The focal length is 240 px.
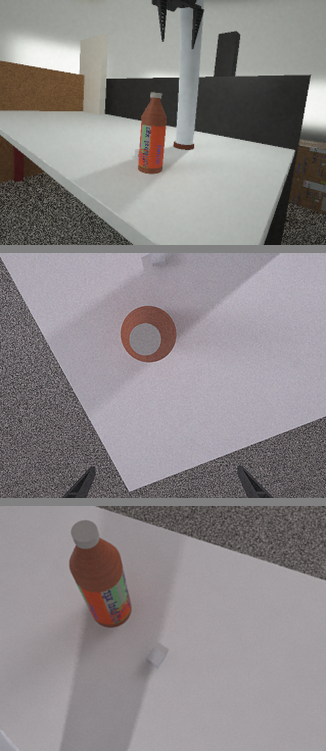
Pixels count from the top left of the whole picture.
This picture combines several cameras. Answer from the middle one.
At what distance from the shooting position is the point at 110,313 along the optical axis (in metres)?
0.424

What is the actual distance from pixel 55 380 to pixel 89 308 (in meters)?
0.784

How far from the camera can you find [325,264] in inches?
16.03

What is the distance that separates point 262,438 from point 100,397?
0.334 meters

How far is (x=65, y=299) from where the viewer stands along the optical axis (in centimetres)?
41.7

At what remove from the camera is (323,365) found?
449mm

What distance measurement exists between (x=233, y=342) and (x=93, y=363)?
26.0 cm

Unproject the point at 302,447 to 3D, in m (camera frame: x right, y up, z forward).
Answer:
(0.696, -0.358, 1.190)

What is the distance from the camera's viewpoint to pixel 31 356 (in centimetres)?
107.3

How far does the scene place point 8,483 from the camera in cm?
122.7

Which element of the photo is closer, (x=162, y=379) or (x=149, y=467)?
(x=162, y=379)

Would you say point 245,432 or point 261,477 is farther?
point 261,477

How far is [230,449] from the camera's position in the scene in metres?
0.489

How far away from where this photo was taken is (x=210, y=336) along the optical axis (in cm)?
43.4

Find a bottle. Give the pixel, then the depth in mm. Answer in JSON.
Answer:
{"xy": [148, 333], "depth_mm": 225}

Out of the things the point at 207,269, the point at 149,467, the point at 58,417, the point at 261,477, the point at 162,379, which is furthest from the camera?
the point at 261,477

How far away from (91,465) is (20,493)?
41.2 cm

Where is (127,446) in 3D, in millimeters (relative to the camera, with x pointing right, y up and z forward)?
(-72, -145, 486)
